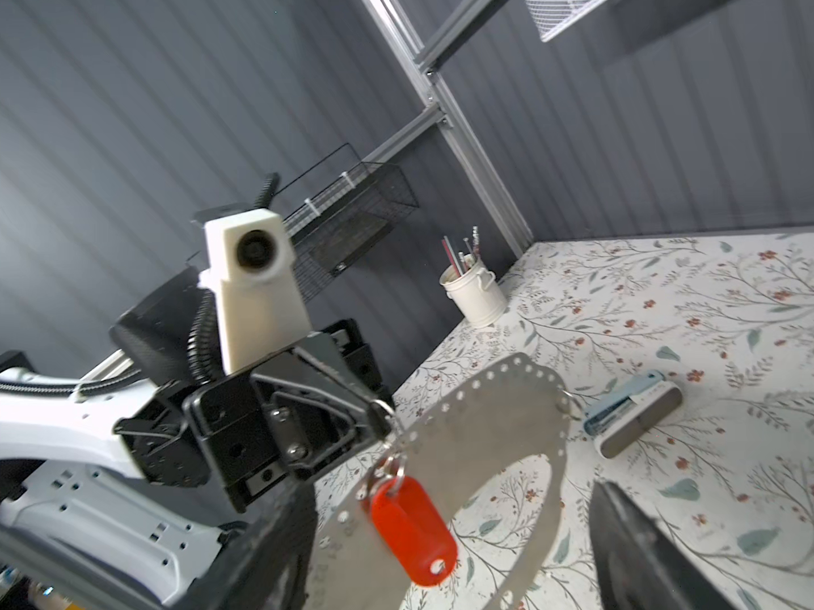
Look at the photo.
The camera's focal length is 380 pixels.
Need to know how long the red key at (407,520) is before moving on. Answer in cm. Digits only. 4.2
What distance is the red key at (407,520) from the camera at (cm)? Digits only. 14.2
